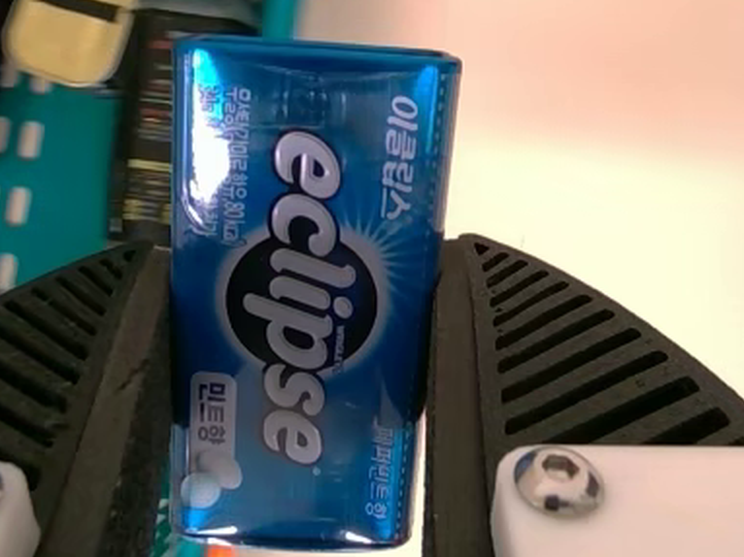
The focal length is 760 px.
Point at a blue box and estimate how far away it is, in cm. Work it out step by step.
Position in the image: (309, 146)
Edge pixels: (284, 545), (319, 46)
Apparent span = √((319 - 284)² + (545 - 46)²) = 500 px
Actual span ≈ 7.6 cm
Depth = focal length · actual span / apparent span = 760 · 7.6 / 500 = 11.6 cm
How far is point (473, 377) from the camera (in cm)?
9.1
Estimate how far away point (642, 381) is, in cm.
8.7
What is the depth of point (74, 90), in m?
0.426
